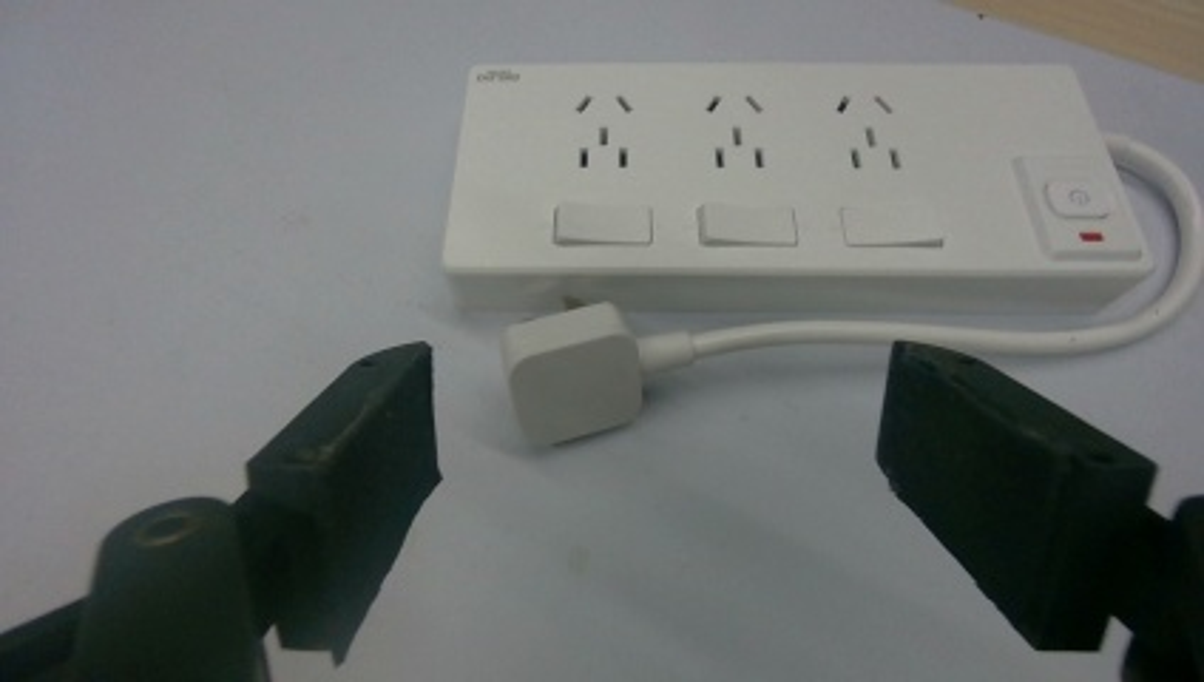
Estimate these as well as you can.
the power strip seen at (773, 177) size along longest axis = 20.9 cm
the power strip seen at (773, 177) distance from viewpoint = 19.6 cm
distance from camera to the white plug seen at (569, 370) = 16.4 cm
